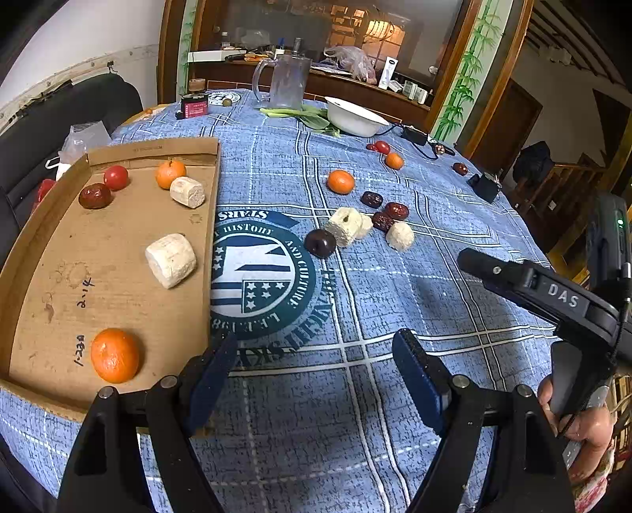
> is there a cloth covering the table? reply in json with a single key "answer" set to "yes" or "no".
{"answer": "yes"}
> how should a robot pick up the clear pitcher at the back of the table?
grip it firmly by its handle and keep it upright so it doesn't tip or get knocked.
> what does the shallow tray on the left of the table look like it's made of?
it looks like brown cardboard.
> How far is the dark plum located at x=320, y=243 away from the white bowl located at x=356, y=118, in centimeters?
Around 35.3 centimeters
